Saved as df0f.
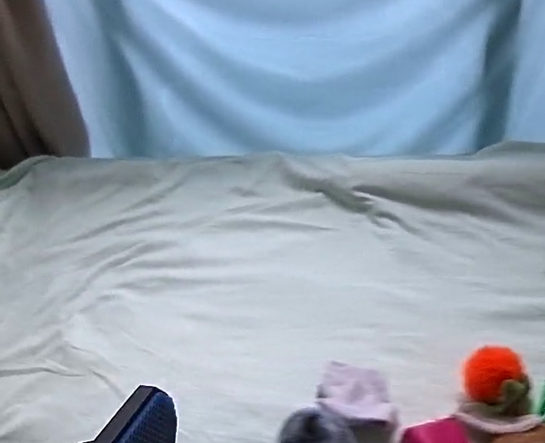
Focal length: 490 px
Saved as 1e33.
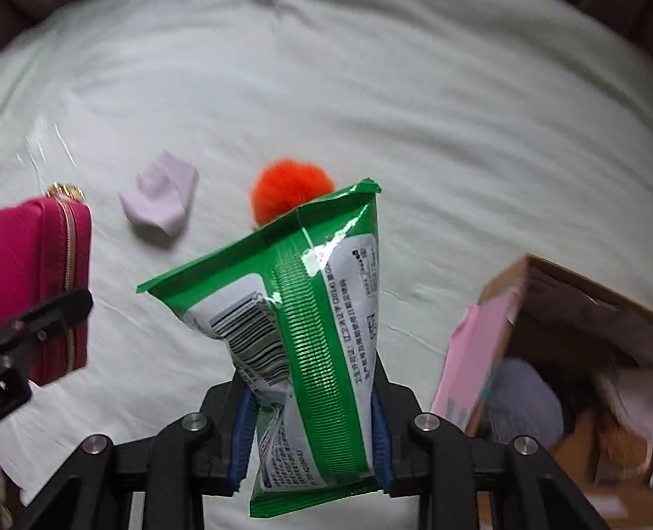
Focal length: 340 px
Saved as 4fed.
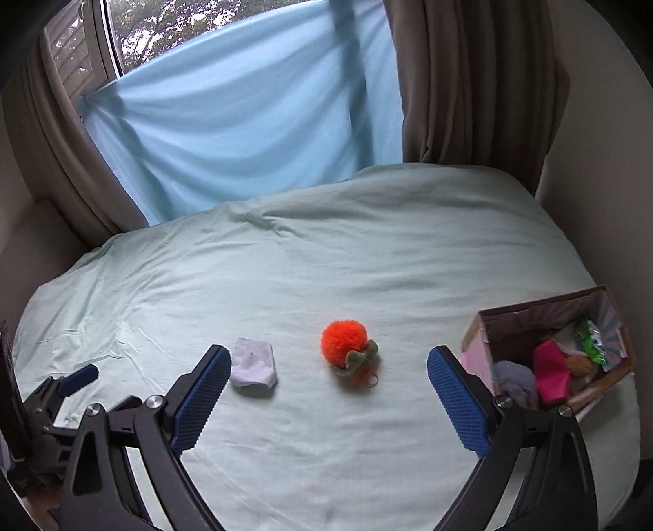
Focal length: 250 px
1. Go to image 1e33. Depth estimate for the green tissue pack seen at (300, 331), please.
Around 8.9 cm.
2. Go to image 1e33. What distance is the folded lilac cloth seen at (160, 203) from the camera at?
About 32.7 cm.
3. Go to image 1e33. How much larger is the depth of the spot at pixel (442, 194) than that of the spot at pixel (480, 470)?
23.5 cm.
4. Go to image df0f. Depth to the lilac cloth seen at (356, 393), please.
It's about 53.4 cm away.
